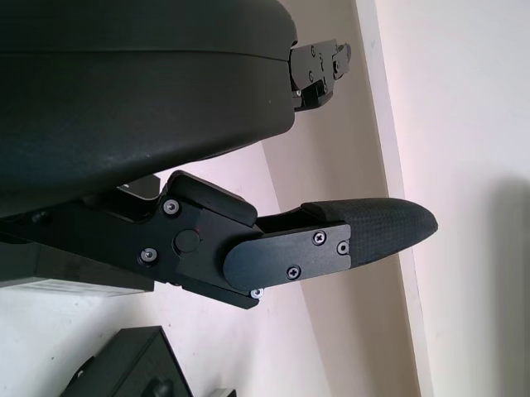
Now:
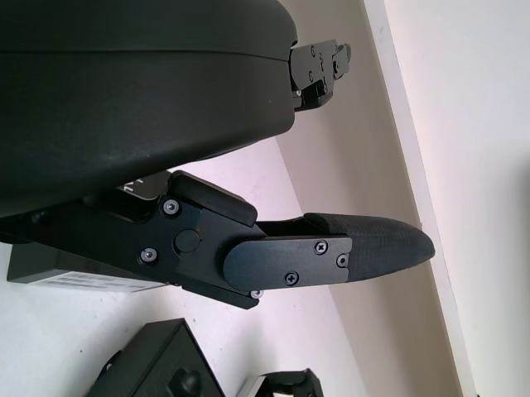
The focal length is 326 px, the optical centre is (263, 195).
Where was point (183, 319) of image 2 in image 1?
[160, 327]
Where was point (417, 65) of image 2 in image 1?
[404, 83]
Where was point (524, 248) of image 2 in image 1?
[488, 264]
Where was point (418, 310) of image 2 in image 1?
[387, 318]
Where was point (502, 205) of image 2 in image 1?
[472, 223]
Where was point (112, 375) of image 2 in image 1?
[84, 381]
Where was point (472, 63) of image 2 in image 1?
[455, 85]
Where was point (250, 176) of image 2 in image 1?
[233, 179]
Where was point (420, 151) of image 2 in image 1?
[400, 166]
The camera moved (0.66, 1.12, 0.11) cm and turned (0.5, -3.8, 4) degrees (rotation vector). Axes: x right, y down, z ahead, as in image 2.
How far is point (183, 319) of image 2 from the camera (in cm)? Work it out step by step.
Same point in image 1: (160, 327)
Lens distortion: small
Without the rotation = (160, 327) rotated by (-0.5, 3.8, -4) degrees = (192, 334)
Shift in y = 334 - 319 = 15 px
Pixels from centre = 334 - 195 = 139 px
Depth = (focal length * move down - pixels from centre * move ahead) / shift = (326 * 1.12 - 139 * 0.11) / 15 = (365.12 - 15.29) / 15 = 349.83 / 15 = 23.3 cm
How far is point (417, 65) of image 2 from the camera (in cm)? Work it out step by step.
Same point in image 1: (404, 83)
Lens distortion: small
Without the rotation = (404, 83) rotated by (-0.5, 3.8, -4) degrees = (422, 72)
Shift in y = 72 - 65 = 7 px, too small to triangulate
Estimated depth ~ 56.5 cm
